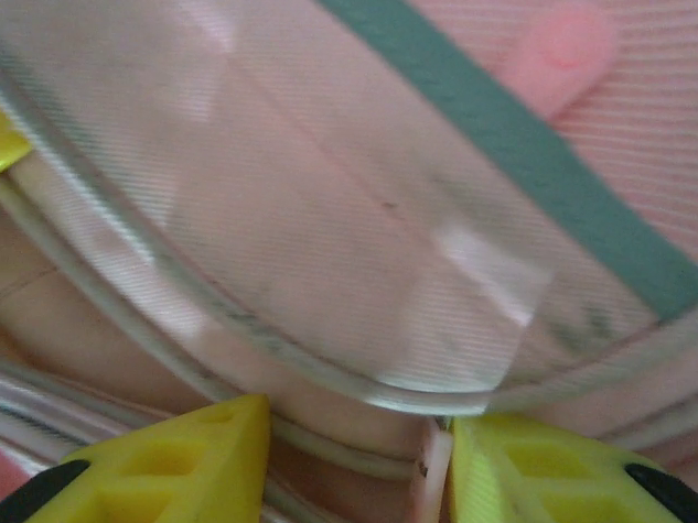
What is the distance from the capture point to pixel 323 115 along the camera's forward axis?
0.241 feet

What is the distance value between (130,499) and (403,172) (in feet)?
0.21

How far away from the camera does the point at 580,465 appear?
2.56 inches

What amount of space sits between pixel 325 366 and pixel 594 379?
45mm

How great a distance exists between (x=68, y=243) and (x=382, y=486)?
89 millimetres

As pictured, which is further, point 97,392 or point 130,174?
point 97,392

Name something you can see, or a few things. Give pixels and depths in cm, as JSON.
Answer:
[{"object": "shiny translucent panel", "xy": [328, 217], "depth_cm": 7.3}]

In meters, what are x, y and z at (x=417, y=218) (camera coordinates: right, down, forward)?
(0.011, -0.007, 0.071)

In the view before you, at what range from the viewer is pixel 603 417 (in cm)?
7.9

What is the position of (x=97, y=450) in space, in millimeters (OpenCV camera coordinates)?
(-40, 30, 67)

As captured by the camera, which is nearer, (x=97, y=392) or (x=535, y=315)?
(x=535, y=315)

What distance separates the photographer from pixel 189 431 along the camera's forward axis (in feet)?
0.24

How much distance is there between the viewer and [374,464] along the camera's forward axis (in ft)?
0.28

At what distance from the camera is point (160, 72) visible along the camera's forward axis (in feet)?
0.26

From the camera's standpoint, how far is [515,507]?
0.179ft

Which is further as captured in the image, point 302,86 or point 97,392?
point 97,392

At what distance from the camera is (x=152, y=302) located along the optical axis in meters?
0.09

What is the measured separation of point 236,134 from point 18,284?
74mm
